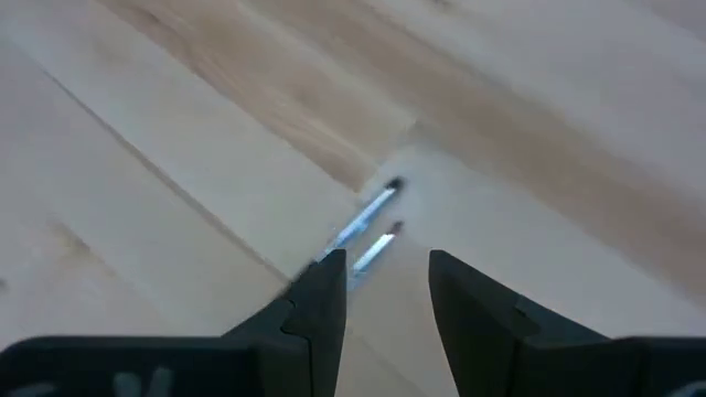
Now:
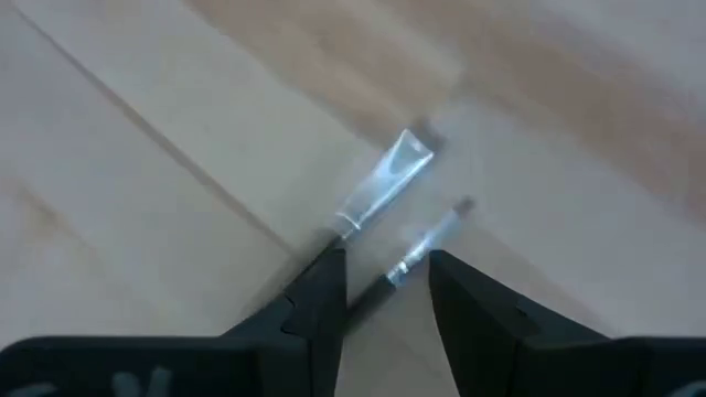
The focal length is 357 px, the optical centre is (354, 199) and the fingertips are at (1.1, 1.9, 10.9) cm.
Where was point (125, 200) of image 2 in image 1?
[141, 229]
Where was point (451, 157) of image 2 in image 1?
[409, 194]
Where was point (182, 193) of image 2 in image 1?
[189, 224]
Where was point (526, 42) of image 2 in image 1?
[464, 95]
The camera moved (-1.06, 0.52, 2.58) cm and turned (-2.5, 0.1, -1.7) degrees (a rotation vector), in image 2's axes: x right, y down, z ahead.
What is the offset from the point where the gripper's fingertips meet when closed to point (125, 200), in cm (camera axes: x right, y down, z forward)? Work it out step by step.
Same point in image 1: (141, 229)
Lens distortion: small
With the camera's turn undone = (141, 229) rotated by (2.5, -0.1, 1.7) degrees = (140, 207)
Disparity in x = 140 - 125 = 15 px
Pixels from centre = 140 - 354 = -214 px
Depth = (focal length · move right - pixels from centre · move ahead) / disparity = (357 · (-1.06) - (-214) · 2.58) / 15 = (-378.42 - (-552.12)) / 15 = 173.7 / 15 = 11.6 cm
Right of the camera = (x - centre x) · depth / focal length = (125 - 354) · 11.6 / 357 = -7.4 cm
Down from the camera = (y - centre y) · depth / focal length = (200 - 199) · 11.6 / 357 = 0.0 cm
From the fingertips = (right, down, depth) - fingertips = (-7.4, 0.0, 11.6) - (1.1, 1.9, 10.9) = (-8.5, -1.9, 0.7) cm
Between the fingers? no
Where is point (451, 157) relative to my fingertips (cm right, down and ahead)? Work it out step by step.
Same point in image 1: (409, 194)
Lens distortion: small
With the camera's turn undone = (409, 194) rotated by (2.5, -0.1, 1.7) degrees = (409, 180)
Disparity in x = 409 - 451 = -42 px
Pixels from centre = 409 - 354 = 55 px
Depth = (focal length · move right - pixels from centre · move ahead) / disparity = (357 · (-1.06) - 55 · 2.58) / (-42) = (-378.42 - 141.9) / (-42) = -520.32 / (-42) = 12.4 cm
Right of the camera = (x - centre x) · depth / focal length = (451 - 354) · 12.4 / 357 = 3.4 cm
Down from the camera = (y - centre y) · depth / focal length = (157 - 199) · 12.4 / 357 = -1.5 cm
From the fingertips = (right, down, depth) - fingertips = (3.4, -1.5, 12.4) - (1.1, 1.9, 10.9) = (2.3, -3.4, 1.5) cm
Between the fingers? no
